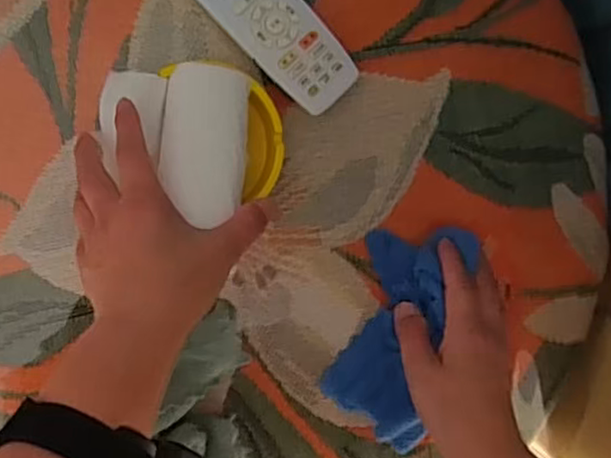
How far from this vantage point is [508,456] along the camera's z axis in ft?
1.333

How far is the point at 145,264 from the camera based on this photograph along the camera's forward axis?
347 millimetres

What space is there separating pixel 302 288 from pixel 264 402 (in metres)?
0.087

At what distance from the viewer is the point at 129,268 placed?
1.127ft

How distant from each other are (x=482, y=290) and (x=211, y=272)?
200 millimetres

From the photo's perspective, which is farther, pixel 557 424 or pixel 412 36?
pixel 557 424

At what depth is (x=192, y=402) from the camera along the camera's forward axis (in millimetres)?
445

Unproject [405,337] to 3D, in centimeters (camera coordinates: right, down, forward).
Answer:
(6.6, 7.2, 45.5)

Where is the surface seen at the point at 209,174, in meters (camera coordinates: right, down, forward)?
(-0.058, -0.033, 0.399)

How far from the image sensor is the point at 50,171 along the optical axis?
17.07 inches

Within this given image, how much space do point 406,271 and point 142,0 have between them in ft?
0.855

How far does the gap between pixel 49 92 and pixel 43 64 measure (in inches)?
0.75

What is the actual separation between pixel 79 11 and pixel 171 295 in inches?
8.51

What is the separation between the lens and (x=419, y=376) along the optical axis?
437 millimetres

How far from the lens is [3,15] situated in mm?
421

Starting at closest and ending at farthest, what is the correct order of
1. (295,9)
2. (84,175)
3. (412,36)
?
(84,175) < (295,9) < (412,36)

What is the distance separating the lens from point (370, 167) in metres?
0.487

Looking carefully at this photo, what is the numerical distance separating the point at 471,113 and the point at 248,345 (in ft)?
0.772

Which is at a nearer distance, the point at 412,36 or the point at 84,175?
the point at 84,175

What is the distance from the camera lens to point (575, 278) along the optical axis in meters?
0.532

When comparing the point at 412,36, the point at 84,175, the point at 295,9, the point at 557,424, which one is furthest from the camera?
the point at 557,424

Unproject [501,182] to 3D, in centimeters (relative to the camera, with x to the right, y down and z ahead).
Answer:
(14.5, -3.5, 51.1)

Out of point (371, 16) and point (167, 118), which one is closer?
point (167, 118)
